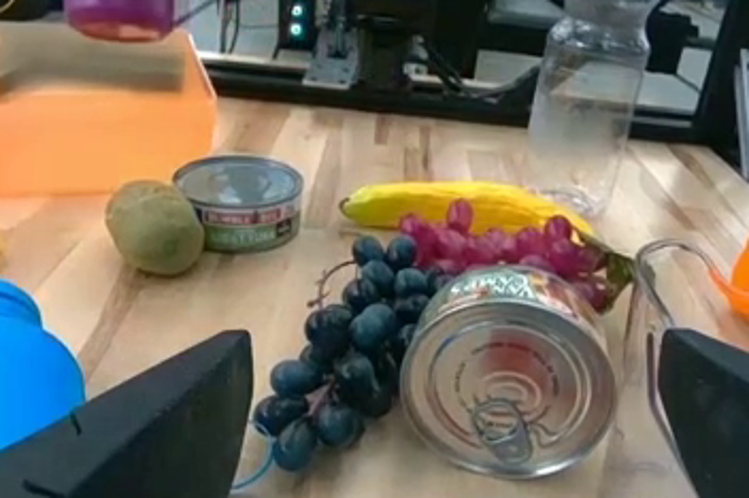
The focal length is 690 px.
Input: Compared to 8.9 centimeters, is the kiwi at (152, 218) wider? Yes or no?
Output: No
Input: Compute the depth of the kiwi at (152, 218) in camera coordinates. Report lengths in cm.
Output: 38.9
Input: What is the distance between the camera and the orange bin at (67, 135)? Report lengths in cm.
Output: 46.6
